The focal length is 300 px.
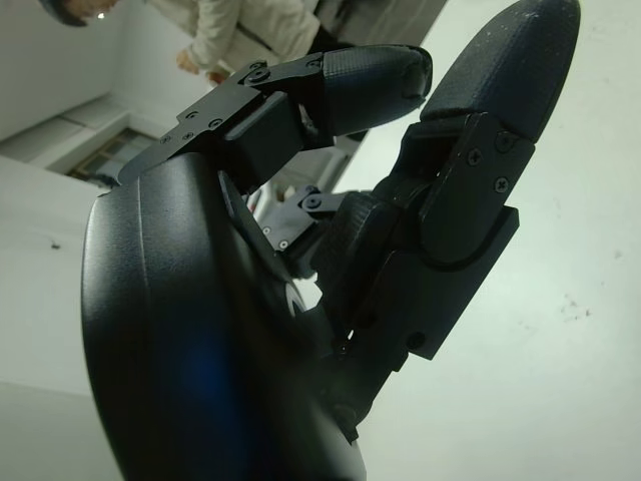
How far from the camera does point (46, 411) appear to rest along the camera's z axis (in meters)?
0.78

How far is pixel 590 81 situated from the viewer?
0.591 feet

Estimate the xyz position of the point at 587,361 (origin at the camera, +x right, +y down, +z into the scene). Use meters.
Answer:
(0.136, 0.063, 0.144)

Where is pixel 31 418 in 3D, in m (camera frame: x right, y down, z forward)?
(-0.732, 0.483, 0.745)

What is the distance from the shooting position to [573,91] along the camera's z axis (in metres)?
0.19

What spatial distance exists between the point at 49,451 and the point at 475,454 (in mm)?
1008

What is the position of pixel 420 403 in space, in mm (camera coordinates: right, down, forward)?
(81, 128, 223)

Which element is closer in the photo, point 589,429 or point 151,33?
point 589,429

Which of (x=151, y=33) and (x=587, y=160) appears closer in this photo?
(x=587, y=160)

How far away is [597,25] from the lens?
183 mm

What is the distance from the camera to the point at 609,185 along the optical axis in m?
0.16

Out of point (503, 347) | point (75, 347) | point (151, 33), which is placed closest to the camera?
point (503, 347)

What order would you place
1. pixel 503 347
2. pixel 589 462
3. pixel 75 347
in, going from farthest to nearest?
pixel 75 347 > pixel 503 347 > pixel 589 462

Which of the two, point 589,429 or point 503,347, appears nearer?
point 589,429

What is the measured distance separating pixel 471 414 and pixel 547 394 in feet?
0.16

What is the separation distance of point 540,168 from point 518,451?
6.65 inches

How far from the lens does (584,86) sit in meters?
0.18

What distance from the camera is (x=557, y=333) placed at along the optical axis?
159mm

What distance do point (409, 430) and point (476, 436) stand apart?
57 millimetres

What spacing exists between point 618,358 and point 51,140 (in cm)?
260.0

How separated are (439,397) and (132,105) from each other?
2819 mm

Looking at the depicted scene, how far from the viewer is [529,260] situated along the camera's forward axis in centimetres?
18.4

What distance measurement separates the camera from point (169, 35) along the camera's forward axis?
201.8cm
